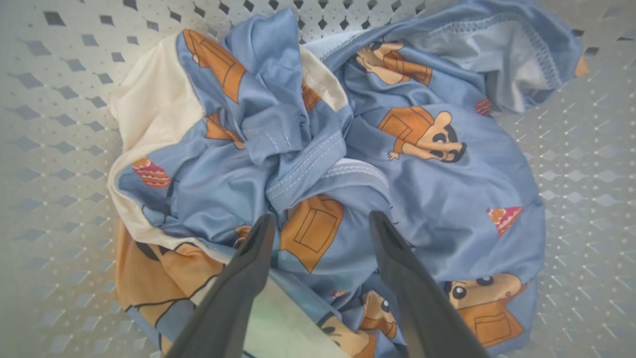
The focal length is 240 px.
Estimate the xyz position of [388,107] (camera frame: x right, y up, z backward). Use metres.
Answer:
(0.037, 0.035, -0.124)

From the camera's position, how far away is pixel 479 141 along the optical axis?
0.116 metres

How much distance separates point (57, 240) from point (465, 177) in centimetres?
19.5

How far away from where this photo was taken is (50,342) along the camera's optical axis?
100 mm

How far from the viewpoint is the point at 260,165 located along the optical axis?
104mm

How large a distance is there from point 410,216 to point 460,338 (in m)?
0.074

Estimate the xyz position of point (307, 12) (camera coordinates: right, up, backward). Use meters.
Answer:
(-0.004, 0.076, -0.111)

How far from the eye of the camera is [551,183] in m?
0.130

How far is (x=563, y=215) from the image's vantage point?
12.7 cm

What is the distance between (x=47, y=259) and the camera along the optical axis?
10.4 centimetres

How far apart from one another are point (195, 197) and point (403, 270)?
8.9 centimetres

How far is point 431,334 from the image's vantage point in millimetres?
56

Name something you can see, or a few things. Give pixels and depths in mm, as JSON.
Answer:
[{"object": "clothes", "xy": [323, 148], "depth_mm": 103}]

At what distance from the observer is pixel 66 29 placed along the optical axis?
91 millimetres

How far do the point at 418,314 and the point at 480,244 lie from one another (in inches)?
2.85

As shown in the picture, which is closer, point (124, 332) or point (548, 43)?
point (548, 43)
